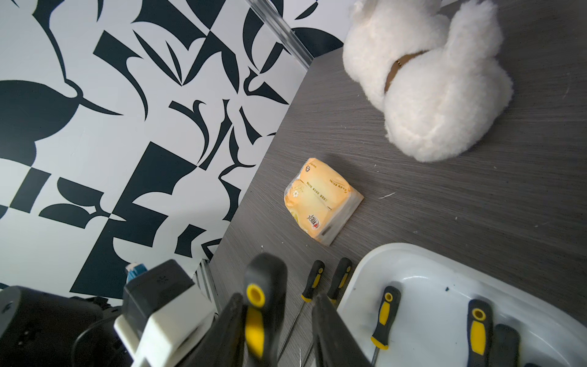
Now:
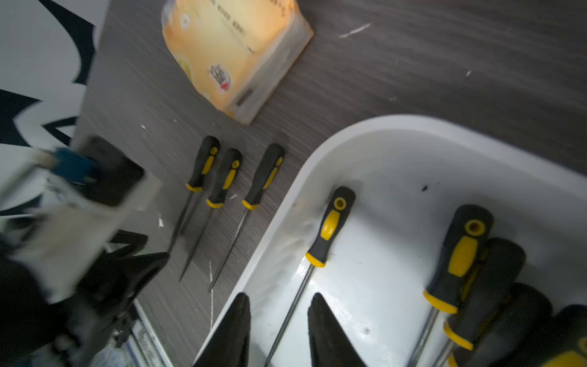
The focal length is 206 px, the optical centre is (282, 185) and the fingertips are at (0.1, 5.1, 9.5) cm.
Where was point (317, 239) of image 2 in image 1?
[377, 325]
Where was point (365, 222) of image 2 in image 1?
[412, 314]
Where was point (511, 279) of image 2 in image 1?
[515, 353]
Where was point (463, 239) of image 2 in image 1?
[473, 324]
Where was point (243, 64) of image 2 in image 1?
[325, 214]
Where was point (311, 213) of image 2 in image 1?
[371, 305]
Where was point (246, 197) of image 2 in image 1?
[327, 294]
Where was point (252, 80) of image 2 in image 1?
[330, 222]
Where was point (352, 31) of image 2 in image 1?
[385, 195]
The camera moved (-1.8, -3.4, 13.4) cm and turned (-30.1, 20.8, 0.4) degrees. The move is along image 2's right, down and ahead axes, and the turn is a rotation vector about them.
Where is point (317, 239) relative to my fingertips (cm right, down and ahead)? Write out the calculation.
In image 1: (377, 325)
Lens distortion: small, but non-square pixels can throw off triangulation
Depth ≈ 15.6 cm
Right of the camera ≈ 2.6 cm
Down from the camera ≈ 3.9 cm
Offset = (right, down, depth) - fingertips = (2.6, 3.9, 15.6) - (0.1, 5.1, 9.5) = (2.5, -1.2, 6.1) cm
Is that point where the fingertips would close? no
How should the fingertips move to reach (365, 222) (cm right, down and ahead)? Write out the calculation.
In image 1: (412, 314)
Lens distortion: small
Corrected for the turn = (412, 314) rotated by (30.1, -20.8, -0.4) degrees = (313, 184)
Disparity in x = 313 - 365 = -52 px
Pixels from centre = 313 - 282 = 31 px
Depth = (focal length · move right - pixels from centre · move ahead) / disparity = (206 · (-1.8) - 31 · 13.4) / (-52) = (-370.8 - 415.4) / (-52) = -786.2 / (-52) = 15.1 cm
Right of the camera ≈ 6.1 cm
Down from the camera ≈ 2.5 cm
Offset = (right, down, depth) - fingertips = (6.1, 2.5, 15.1) - (0.1, 5.1, 9.5) = (6.0, -2.6, 5.6) cm
Is that point where the fingertips would close? no
